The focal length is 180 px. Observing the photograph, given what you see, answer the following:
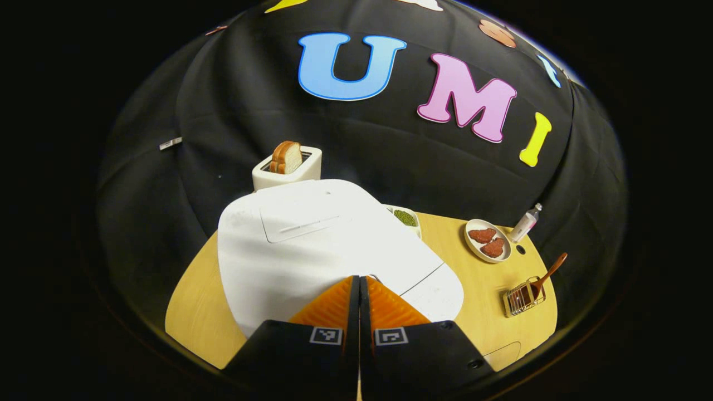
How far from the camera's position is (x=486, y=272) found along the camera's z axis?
0.388 m

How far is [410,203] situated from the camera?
0.638m

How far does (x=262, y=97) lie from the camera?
1.339ft

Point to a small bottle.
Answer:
(525, 222)

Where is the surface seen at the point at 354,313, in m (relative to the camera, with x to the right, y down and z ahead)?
(-0.002, 0.075, 0.089)

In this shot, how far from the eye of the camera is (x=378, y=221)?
8.76 inches

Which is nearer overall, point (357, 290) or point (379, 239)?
point (357, 290)

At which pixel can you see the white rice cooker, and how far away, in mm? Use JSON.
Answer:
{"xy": [312, 245], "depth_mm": 182}

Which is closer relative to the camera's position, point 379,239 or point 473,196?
point 379,239

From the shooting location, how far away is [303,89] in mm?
409

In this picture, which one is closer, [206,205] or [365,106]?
[365,106]

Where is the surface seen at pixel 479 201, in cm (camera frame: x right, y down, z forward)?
(48.6, -1.0, 58.8)

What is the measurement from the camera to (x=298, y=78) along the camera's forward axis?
0.383 meters

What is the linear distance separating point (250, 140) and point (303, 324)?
0.638 meters

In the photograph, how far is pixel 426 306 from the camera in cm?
13.2

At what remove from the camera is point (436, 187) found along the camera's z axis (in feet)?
1.894

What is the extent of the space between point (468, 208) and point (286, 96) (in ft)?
2.587

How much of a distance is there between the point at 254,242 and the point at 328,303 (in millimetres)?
122

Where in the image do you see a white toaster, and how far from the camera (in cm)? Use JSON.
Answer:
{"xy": [303, 173], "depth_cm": 35.8}

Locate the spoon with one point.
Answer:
[548, 273]

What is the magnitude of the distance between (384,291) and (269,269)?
11.0 cm
